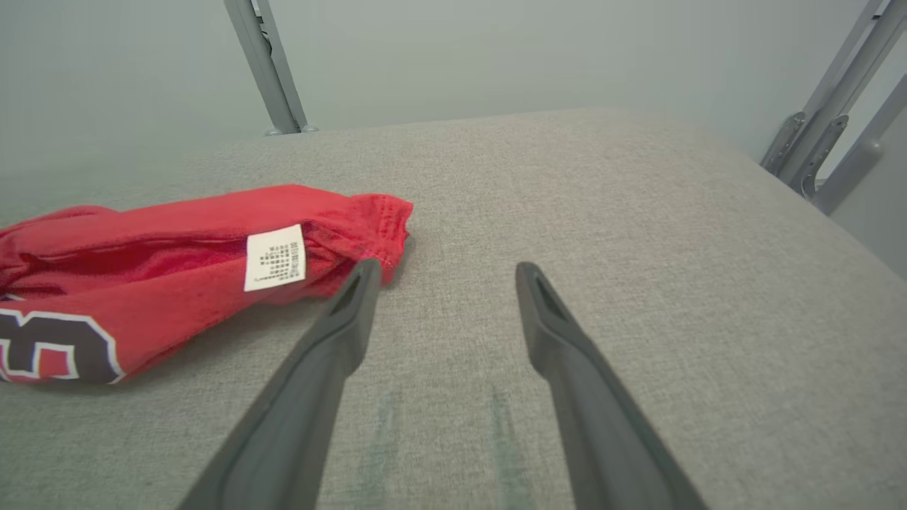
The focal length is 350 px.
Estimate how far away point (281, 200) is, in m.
0.18
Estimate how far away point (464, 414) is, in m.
0.15
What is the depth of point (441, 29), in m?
0.55
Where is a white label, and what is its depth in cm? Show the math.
Pixel: (275, 256)
Endpoints: (246, 263), (305, 251)
Size in the image = sqrt((305 - 246)**2 + (263 - 251)**2) = 60 px
Real size ~ 2.6 cm
Depth = focal length * real size / size in the image = 350 * 2.6 / 60 = 15.2 cm
